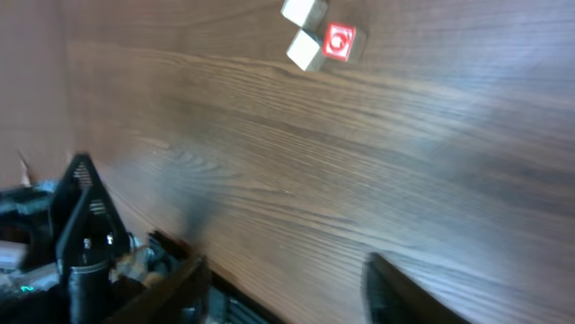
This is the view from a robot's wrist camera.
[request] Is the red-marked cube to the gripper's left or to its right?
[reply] Right
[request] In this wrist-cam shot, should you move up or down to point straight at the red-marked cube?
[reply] Up
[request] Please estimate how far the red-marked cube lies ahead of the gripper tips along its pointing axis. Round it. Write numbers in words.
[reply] Twenty-three centimetres
